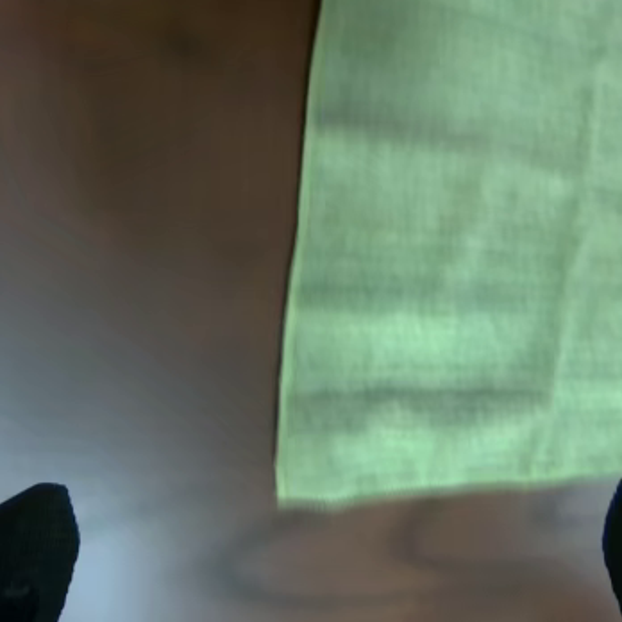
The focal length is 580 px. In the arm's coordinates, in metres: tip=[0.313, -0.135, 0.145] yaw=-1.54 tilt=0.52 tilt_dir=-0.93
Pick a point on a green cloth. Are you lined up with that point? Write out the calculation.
Green cloth: at (546, 117)
Spot straight below the gripper: (165, 326)
Gap right in the image ≈ 0.187 m
Gap up in the image ≈ 0.093 m
Image right, in the arm's axes = (cos(yaw), sin(yaw)) = (cos(-1.54), sin(-1.54)) = (0.031, -1.000)
Image up, in the arm's axes = (-sin(yaw), cos(yaw)) = (1.000, 0.031)
Move = gap right · image right + gap up · image up = 0.187 · (0.031, -1.000) + 0.093 · (1.000, 0.031) = (0.099, -0.184) m
New position = tip + move = (0.313, -0.135) + (0.099, -0.184) = (0.412, -0.319) m
Distance to move = √(0.099² + (-0.184)²) = 0.209 m
Lined up (within 0.02 m)? 0.209 ≥ 0.02, so no
